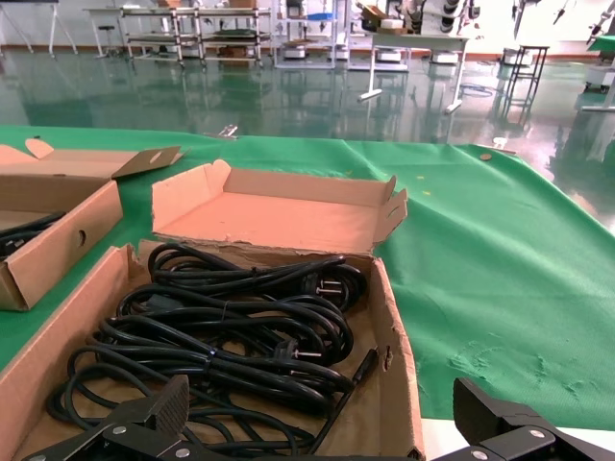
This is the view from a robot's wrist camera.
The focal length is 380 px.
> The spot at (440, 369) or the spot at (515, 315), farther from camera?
spot at (515, 315)
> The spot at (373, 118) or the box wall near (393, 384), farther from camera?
spot at (373, 118)
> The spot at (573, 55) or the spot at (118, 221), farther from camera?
spot at (573, 55)
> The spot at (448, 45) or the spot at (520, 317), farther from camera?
spot at (448, 45)
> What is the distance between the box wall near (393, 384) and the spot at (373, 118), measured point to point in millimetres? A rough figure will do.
3292
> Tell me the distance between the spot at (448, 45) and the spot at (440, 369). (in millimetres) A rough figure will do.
3276
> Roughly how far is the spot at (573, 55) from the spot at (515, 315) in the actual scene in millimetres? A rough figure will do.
5669
